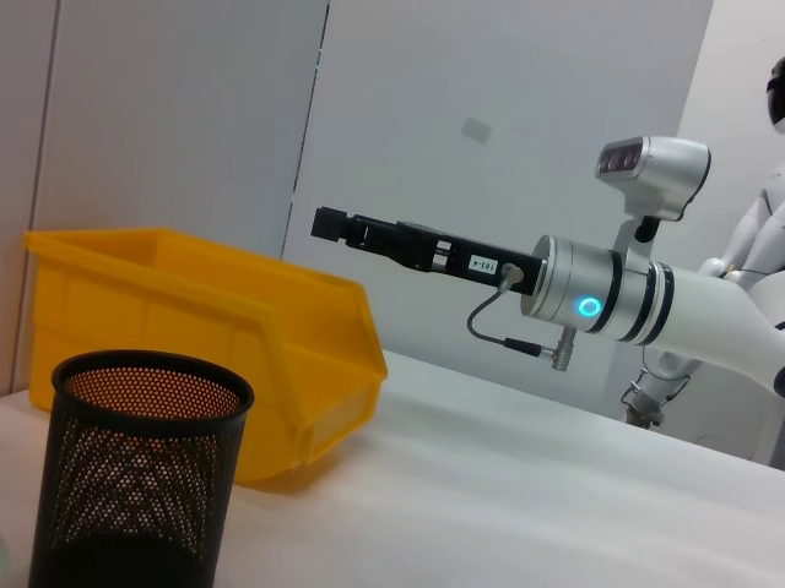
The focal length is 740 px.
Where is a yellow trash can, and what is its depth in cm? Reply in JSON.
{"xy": [185, 332], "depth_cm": 45.4}
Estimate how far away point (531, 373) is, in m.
0.842
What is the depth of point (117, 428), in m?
0.285
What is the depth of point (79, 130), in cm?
53.1
